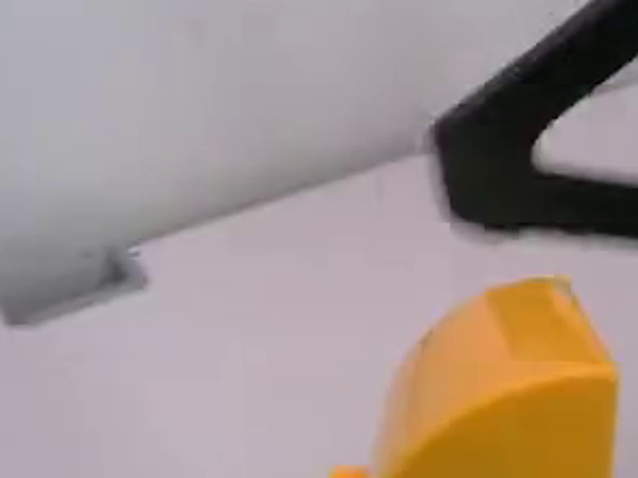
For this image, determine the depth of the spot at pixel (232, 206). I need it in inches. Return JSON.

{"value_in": 19.5}

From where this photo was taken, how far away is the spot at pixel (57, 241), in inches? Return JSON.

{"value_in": 17.5}

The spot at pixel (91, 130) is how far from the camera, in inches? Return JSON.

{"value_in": 16.7}

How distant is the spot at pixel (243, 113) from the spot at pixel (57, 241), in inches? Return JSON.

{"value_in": 4.6}

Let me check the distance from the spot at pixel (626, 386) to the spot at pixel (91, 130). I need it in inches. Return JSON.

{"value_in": 11.0}

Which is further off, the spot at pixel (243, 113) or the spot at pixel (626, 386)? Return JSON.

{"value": "spot at pixel (243, 113)"}

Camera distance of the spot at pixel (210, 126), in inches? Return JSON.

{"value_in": 18.2}

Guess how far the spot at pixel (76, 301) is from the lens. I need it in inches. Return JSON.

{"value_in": 16.2}

